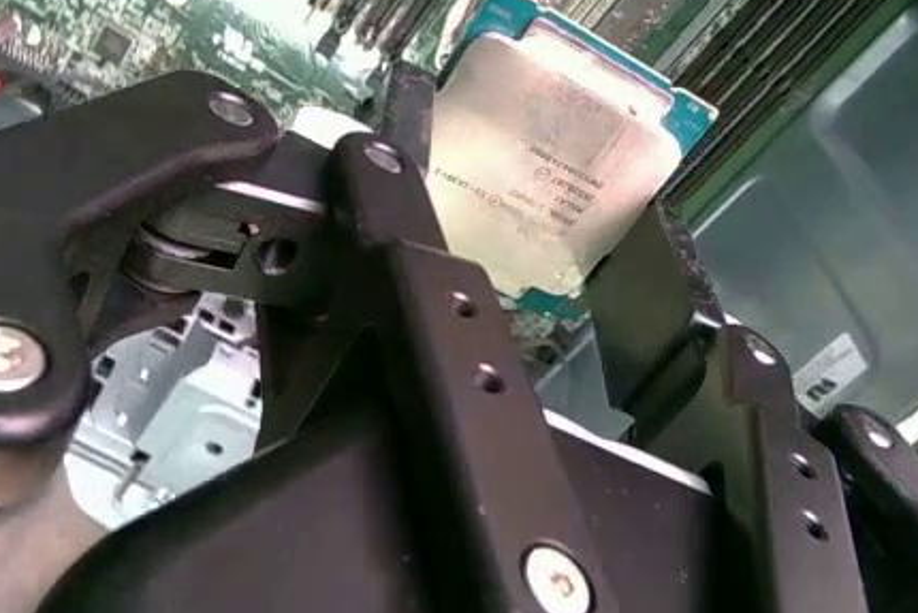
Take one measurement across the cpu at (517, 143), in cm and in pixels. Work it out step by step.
Actual span: about 4.3 cm
Opposite edges: (434, 92), (636, 216)
Apparent span = sqrt((636 - 434)^2 + (216 - 92)^2) = 237 px
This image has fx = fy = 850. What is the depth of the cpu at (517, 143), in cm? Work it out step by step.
Distance = focal length * actual span / apparent span = 850 * 4.3 / 237 = 15.4 cm
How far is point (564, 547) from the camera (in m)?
0.07
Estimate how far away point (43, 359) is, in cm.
6.4
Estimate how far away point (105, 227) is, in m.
0.08
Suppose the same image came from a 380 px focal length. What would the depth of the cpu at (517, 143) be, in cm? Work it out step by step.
Distance = focal length * actual span / apparent span = 380 * 4.3 / 237 = 6.9 cm
